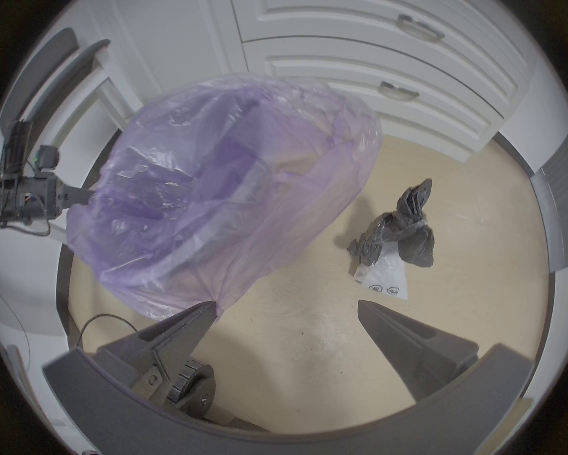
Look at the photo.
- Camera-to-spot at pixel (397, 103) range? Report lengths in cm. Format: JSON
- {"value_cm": 28.6}
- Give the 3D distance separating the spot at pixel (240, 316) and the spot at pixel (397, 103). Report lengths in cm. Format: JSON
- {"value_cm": 65.0}
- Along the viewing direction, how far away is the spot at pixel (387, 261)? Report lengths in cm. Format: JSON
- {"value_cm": 21.1}
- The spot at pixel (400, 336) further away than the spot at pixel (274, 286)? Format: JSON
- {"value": false}
